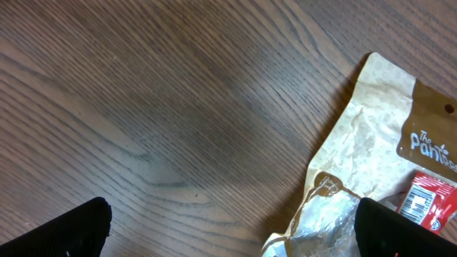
**How close are the fingertips to the brown snack pouch at (378, 164), distance-wise? In millimeters, please.**
Approximately 166 millimetres.

